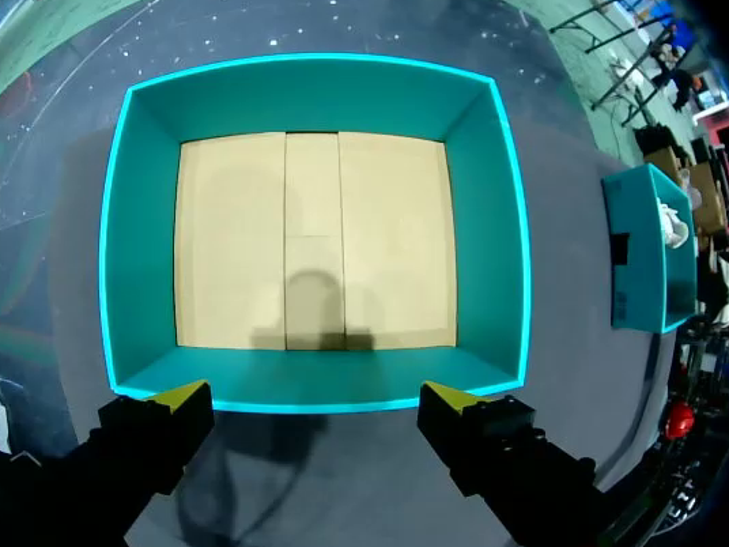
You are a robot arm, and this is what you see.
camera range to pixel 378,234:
34.0 cm
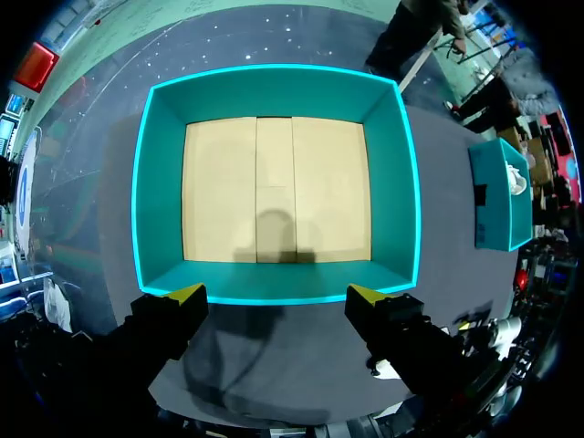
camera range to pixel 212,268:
29.3 cm
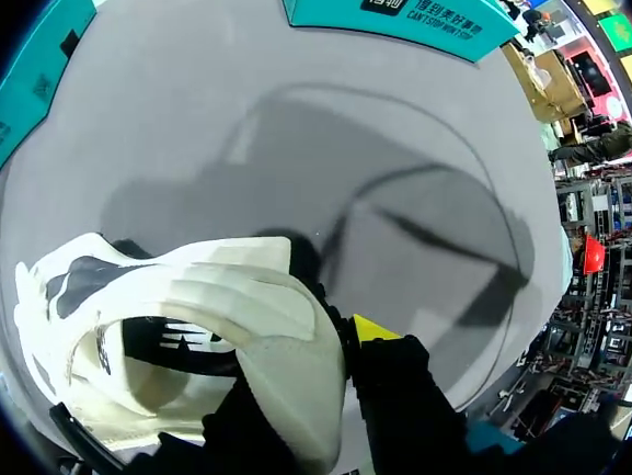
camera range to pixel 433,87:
24.7 cm
